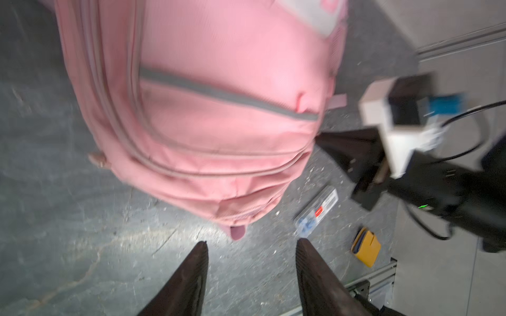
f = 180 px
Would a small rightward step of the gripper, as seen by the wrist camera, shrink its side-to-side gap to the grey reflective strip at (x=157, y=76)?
No
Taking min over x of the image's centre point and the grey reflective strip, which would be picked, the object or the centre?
The object
